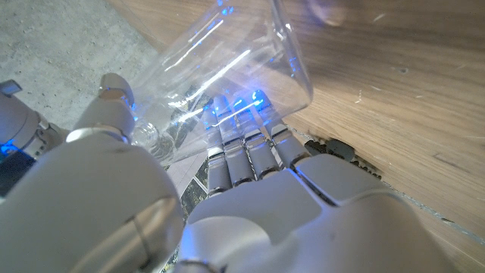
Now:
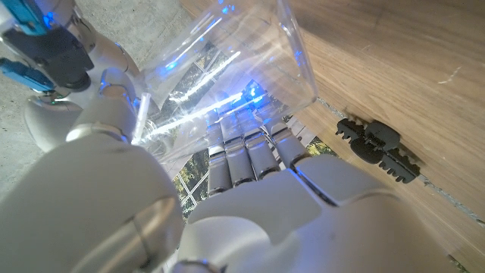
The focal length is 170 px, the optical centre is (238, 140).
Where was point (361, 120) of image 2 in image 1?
[323, 139]
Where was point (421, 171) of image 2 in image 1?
[383, 179]
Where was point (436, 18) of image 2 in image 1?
[331, 58]
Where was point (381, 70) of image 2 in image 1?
[317, 97]
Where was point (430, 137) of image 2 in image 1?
[373, 147]
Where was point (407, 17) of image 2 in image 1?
[315, 58]
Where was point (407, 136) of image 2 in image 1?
[358, 148]
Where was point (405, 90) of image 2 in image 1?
[339, 111]
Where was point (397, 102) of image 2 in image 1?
[339, 121]
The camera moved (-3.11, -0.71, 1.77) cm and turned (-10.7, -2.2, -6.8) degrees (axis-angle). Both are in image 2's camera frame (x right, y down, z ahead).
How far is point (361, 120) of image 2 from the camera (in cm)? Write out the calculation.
In image 1: (323, 139)
Lens distortion: small
Without the rotation = (323, 139) rotated by (10.7, 2.2, 6.8) degrees = (334, 117)
Shift in x = 334 - 361 = -27 px
Pixels from centre = 334 - 238 = 96 px
Depth = (focal length * move right - pixels from centre * move ahead) / shift = (170 * (-3.11) - 96 * 1.77) / (-27) = (-528.7 - 169.92) / (-27) = -698.62 / (-27) = 25.9 cm
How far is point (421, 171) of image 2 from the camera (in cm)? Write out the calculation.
In image 1: (383, 179)
Lens distortion: small
Without the rotation = (383, 179) rotated by (10.7, 2.2, 6.8) degrees = (386, 164)
Shift in x = 386 - 421 = -35 px
Pixels from centre = 386 - 238 = 148 px
Depth = (focal length * move right - pixels from centre * move ahead) / shift = (170 * (-3.11) - 148 * 1.77) / (-35) = (-528.7 - 261.96) / (-35) = -790.66 / (-35) = 22.6 cm
